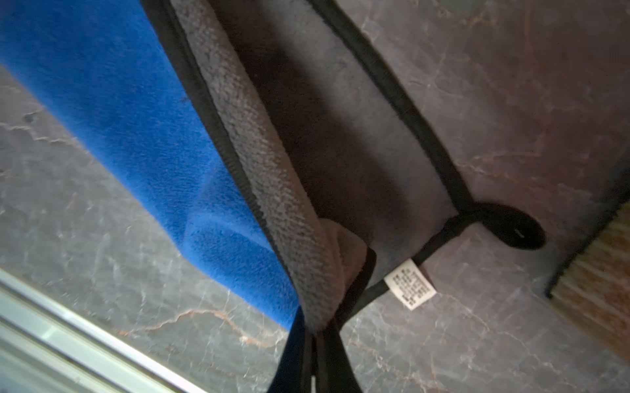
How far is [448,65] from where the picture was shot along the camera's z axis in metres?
0.120

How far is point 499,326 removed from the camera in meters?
0.150

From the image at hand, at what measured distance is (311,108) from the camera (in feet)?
0.418

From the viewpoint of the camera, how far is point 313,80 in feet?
0.410

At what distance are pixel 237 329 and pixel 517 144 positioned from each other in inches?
8.39

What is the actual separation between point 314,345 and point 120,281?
0.165 metres

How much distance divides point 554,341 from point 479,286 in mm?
66

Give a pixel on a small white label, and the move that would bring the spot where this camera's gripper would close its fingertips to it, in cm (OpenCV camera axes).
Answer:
(410, 284), offset (6.5, 0.5, 5.1)

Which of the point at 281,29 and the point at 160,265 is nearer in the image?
the point at 281,29

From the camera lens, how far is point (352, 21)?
0.119 metres

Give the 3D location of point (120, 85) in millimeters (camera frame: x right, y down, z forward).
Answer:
(-111, -58, 128)

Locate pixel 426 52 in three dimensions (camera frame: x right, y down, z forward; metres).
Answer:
(0.062, -0.072, 0.120)

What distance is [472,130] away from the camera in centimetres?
12.6

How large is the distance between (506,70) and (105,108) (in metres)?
0.228

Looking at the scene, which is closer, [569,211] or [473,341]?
[569,211]

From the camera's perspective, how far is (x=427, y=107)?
0.125 m

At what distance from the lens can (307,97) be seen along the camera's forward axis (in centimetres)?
12.7
